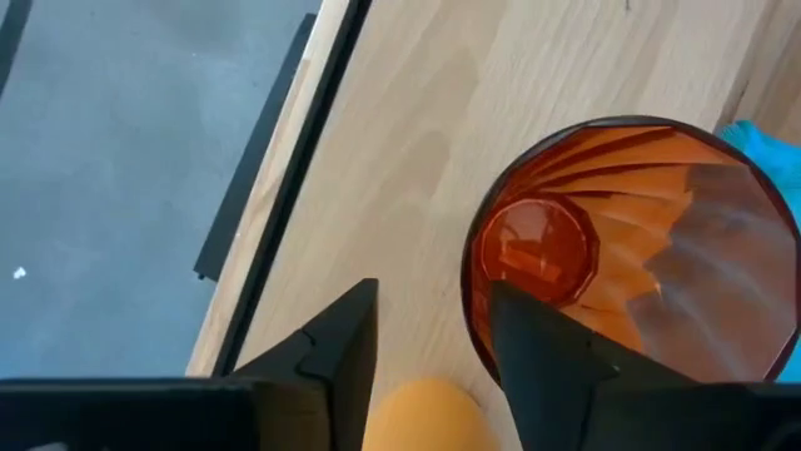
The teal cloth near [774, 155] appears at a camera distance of twenty-three centimetres.
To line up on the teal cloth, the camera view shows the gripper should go up.
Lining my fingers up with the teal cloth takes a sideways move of twenty-one centimetres to the right.
